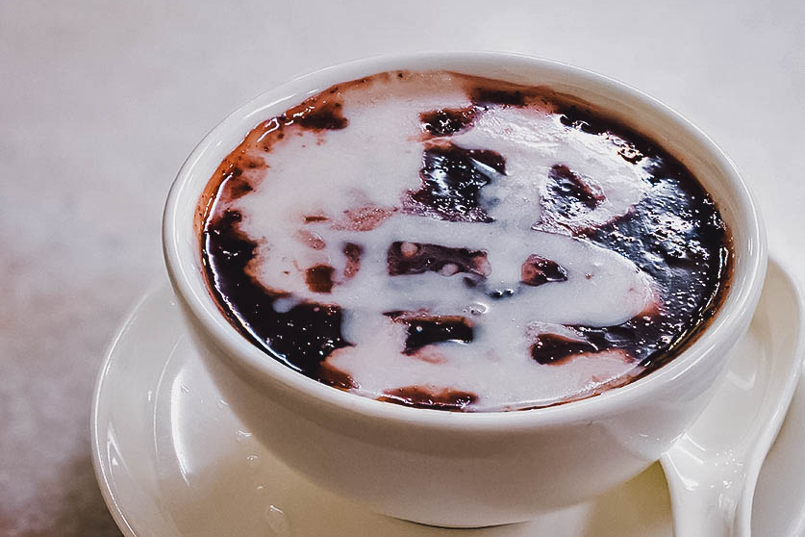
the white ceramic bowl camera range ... 30.0 cm.
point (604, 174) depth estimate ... 36.3 cm.
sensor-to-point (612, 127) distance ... 37.6 cm.
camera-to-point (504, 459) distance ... 30.4 cm.
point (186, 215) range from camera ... 34.1 cm.
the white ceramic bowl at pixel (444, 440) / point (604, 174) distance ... 9.0 cm.
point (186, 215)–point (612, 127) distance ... 9.9 cm.
